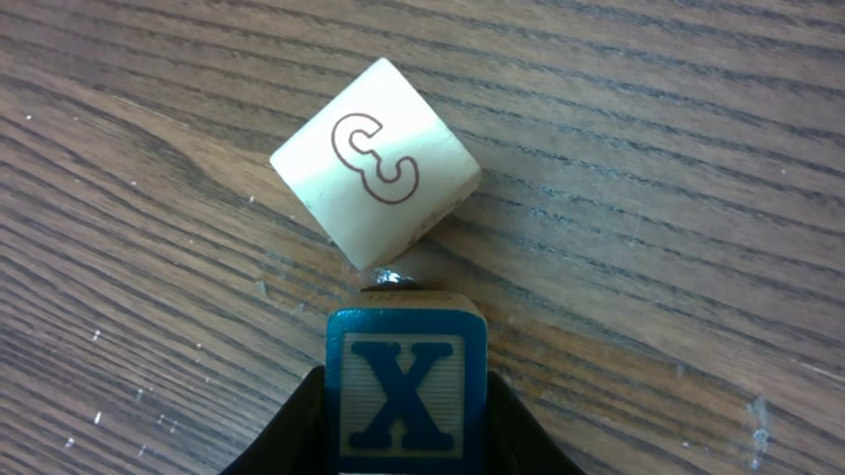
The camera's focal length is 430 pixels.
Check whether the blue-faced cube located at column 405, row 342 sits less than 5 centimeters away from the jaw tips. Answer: Yes.
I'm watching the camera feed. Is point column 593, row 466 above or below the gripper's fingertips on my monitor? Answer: Below.
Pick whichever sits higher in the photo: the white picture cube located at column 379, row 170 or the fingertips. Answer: The white picture cube located at column 379, row 170.
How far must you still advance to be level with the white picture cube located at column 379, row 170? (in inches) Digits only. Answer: 0.3
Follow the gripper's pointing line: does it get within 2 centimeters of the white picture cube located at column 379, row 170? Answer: No.
